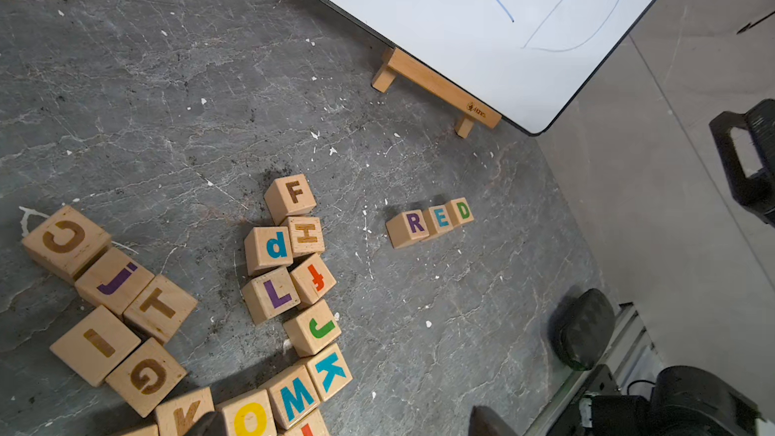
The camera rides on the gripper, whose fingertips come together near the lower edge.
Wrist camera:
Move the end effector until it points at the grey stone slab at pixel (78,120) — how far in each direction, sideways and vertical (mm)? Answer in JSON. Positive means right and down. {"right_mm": -196, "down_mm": -53}
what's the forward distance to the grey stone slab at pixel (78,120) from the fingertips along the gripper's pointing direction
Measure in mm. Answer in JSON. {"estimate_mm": 193}
